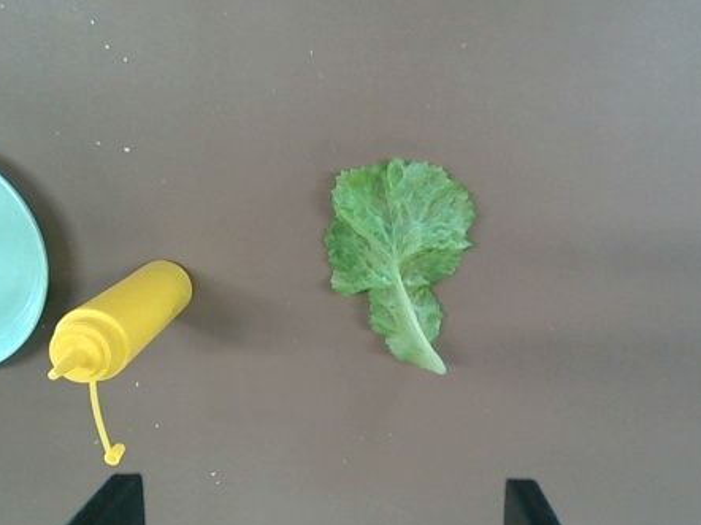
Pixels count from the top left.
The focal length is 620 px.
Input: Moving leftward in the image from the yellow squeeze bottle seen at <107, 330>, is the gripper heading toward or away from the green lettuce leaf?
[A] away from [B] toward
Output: [A]
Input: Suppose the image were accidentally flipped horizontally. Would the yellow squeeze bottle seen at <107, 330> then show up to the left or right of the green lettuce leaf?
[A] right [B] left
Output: [A]
